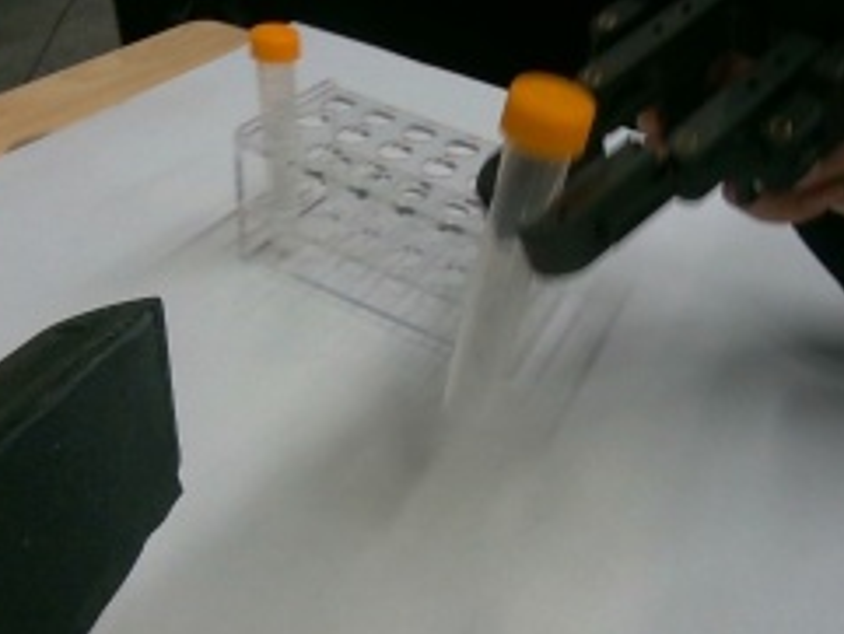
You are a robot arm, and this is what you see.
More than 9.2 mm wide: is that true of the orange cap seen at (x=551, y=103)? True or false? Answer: True.
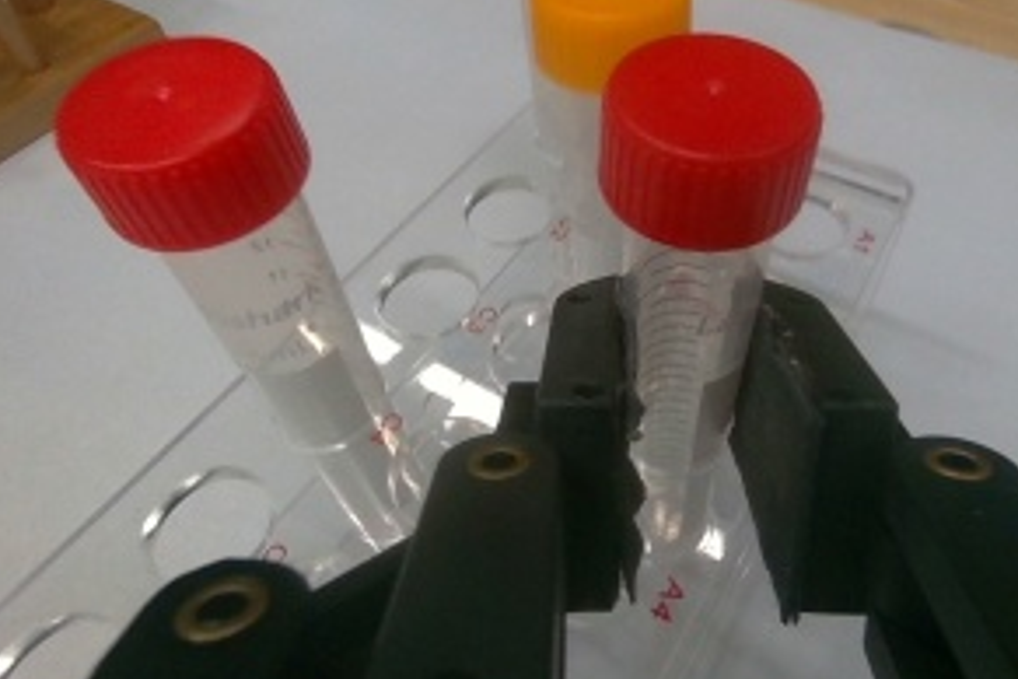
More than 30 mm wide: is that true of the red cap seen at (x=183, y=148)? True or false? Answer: False.
